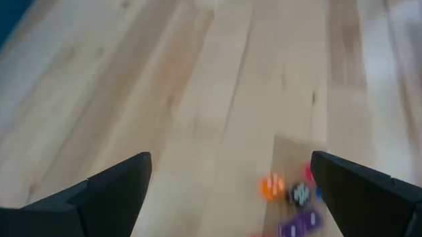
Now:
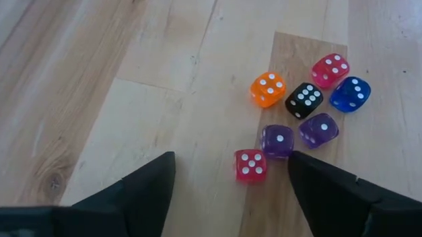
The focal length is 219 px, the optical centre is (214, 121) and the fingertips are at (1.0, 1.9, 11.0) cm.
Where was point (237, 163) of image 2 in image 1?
out of view
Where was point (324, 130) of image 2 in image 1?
[313, 226]
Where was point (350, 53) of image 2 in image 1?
[329, 150]
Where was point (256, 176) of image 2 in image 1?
out of view
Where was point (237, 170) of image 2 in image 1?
out of view
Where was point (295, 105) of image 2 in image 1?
[292, 202]
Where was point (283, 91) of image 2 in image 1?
[283, 186]
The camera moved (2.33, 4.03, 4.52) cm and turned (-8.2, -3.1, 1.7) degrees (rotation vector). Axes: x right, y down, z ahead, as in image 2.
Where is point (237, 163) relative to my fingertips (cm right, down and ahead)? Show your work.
Match in image 1: out of view, so can't triangulate
Estimated depth ≈ 10.3 cm
Right of the camera = (x − centre x) × depth / focal length = (237 − 214) × 10.3 / 219 = 1.1 cm
Down from the camera = (y − centre y) × depth / focal length = (163 − 121) × 10.3 / 219 = 2.0 cm
Offset = (right, down, depth) − fingertips = (1.1, 2.0, 10.3) − (1.0, 1.9, 11.0) = (0.1, 0.1, -0.7) cm
Is that point where the fingertips would close? yes
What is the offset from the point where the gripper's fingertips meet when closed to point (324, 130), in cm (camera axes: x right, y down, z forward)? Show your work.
Match in image 1: (313, 226)
Lens distortion: small
Corrected for the turn = (313, 226) rotated by (8.2, 3.1, -1.7) degrees = (324, 189)
Parallax in y = 189 − 130 = 59 px
Pixels from centre = 189 − 121 = 68 px
Depth = (focal length × move down − pixels from centre × move ahead) / parallax = (219 × 4.03 − 68 × 4.52) / 59 = (882.57 − 307.36) / 59 = 575.21 / 59 = 9.7 cm
Right of the camera = (x − centre x) × depth / focal length = (324 − 214) × 9.7 / 219 = 4.9 cm
Down from the camera = (y − centre y) × depth / focal length = (130 − 121) × 9.7 / 219 = 0.4 cm
Offset = (right, down, depth) − fingertips = (4.9, 0.4, 9.7) − (1.0, 1.9, 11.0) = (3.9, -1.5, -1.3) cm
Is that point where the fingertips would close? maybe
